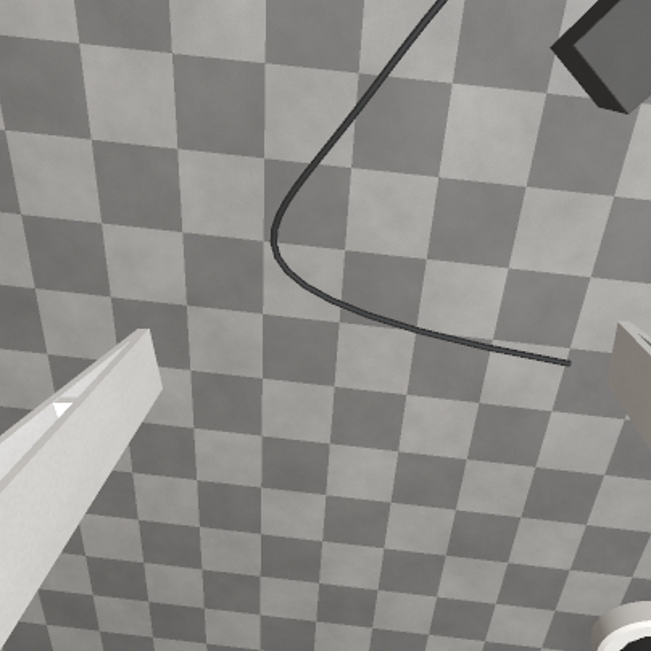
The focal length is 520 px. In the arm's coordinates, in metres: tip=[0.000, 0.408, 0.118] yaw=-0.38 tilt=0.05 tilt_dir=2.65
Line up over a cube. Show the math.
Cube: at (630, 42)
Going straight down, the gripper lands at: (397, 172)
Offset right in the image ≈ 0.109 m
Offset up in the image ≈ 0.068 m
Image right, in the arm's axes = (cos(yaw), sin(yaw)) = (cos(-0.38), sin(-0.38)) = (0.929, -0.371)
Image up, in the arm's axes = (-sin(yaw), cos(yaw)) = (0.371, 0.929)
Move = offset right · image right + offset up · image up = 0.109 · (0.929, -0.371) + 0.068 · (0.371, 0.929) = (0.126, 0.023) m
Goal = tip + move = (0.000, 0.408) + (0.126, 0.023) = (0.126, 0.431) m
Distance to move = √(0.126² + 0.023²) = 0.128 m
Lined up before moving (within 0.02 m)? 0.128 ≥ 0.02, so no
